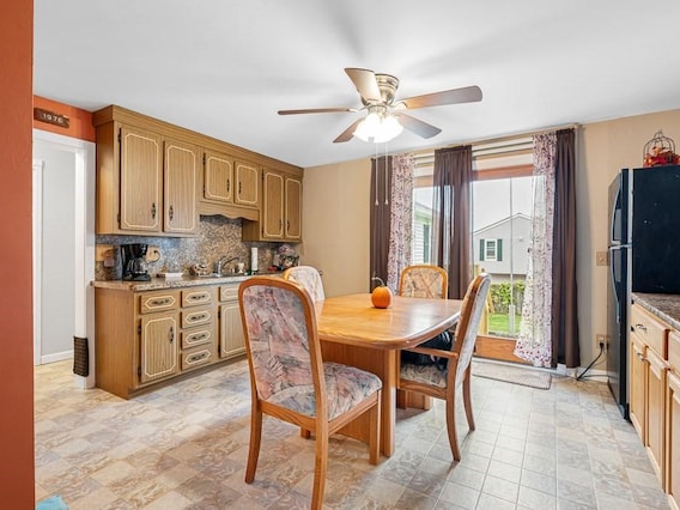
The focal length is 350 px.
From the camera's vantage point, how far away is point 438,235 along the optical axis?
3734mm

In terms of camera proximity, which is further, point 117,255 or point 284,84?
point 117,255

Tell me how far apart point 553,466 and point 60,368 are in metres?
4.24

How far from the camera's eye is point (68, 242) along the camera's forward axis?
3.75 metres

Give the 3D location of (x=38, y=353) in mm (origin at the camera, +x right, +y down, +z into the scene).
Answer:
(-3056, 1002, 3505)

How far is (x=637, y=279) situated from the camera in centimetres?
215

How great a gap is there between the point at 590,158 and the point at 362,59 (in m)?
2.41

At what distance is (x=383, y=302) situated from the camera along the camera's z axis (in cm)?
229

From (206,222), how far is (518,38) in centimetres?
337

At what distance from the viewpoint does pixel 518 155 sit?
140 inches

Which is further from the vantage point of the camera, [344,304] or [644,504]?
[344,304]

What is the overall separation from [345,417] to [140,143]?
2852mm

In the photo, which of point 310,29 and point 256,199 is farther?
point 256,199

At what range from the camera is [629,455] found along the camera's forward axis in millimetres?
1955

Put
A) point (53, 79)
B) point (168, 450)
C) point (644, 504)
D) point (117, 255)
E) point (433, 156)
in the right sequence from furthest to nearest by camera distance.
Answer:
1. point (433, 156)
2. point (117, 255)
3. point (53, 79)
4. point (168, 450)
5. point (644, 504)

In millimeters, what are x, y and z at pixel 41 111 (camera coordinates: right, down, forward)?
(-2291, -1097, 2650)

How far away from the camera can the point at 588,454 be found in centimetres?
198

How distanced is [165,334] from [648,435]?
3300 millimetres

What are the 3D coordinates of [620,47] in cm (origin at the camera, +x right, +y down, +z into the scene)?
(162, -120, 202)

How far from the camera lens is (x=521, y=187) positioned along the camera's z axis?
3.63 m

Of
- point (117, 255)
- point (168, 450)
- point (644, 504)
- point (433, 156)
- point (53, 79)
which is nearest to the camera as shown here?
point (644, 504)

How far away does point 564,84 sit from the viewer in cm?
248

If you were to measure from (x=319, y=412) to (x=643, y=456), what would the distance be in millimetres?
1882
